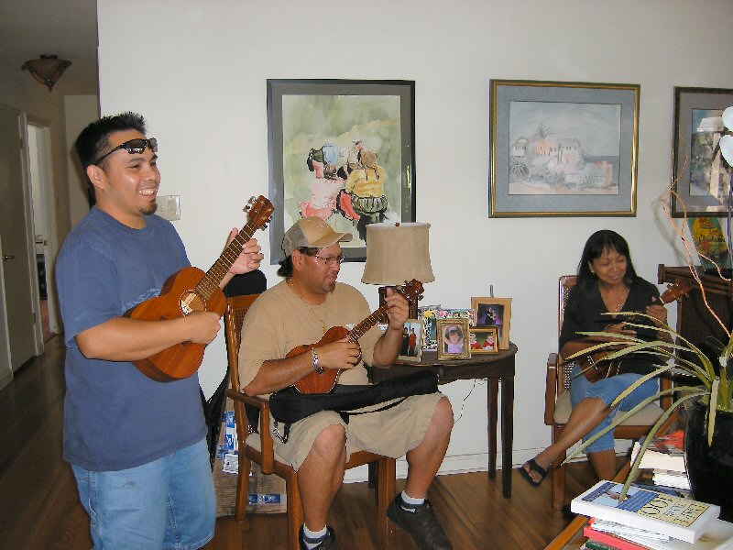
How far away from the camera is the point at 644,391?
2795 mm

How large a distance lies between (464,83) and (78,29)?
258 centimetres

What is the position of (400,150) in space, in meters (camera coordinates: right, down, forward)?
(0.16, -0.60, 3.09)

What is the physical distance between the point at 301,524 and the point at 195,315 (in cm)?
109

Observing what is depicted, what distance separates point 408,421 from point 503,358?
1.99 feet

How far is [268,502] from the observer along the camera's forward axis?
2.84m

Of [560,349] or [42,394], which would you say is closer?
[560,349]

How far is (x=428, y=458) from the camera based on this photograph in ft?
8.13

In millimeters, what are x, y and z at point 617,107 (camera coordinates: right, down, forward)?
(1276, -851, 3283)

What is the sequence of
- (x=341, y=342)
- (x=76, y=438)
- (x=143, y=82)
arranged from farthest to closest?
(x=143, y=82)
(x=341, y=342)
(x=76, y=438)

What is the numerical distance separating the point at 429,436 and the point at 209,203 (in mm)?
1450

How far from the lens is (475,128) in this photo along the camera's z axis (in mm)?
3182

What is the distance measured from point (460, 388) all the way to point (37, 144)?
5.00 m

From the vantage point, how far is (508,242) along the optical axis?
3.26 m

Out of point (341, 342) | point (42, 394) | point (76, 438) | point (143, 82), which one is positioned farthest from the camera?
point (42, 394)

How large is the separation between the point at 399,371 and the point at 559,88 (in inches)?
64.7

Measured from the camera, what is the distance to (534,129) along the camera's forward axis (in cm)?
321

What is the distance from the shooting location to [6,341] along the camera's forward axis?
16.2ft

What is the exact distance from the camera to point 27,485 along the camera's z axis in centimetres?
311

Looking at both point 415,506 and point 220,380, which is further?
point 220,380

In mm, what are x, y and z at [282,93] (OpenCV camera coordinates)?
(-387, -835, 2975)

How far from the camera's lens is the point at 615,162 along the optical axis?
331 centimetres

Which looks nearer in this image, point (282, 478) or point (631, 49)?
point (282, 478)
